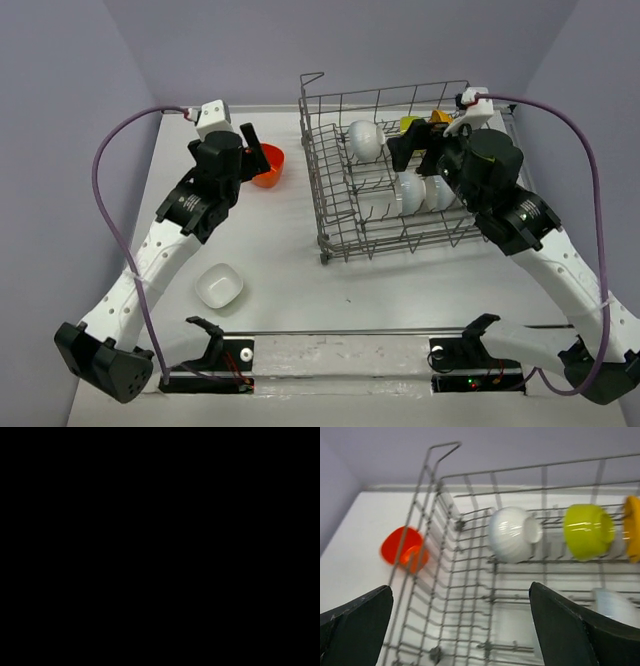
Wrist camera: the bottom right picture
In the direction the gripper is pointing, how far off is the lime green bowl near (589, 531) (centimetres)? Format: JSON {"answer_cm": 21.9}
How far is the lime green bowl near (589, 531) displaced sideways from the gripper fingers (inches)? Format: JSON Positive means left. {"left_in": -8.4}
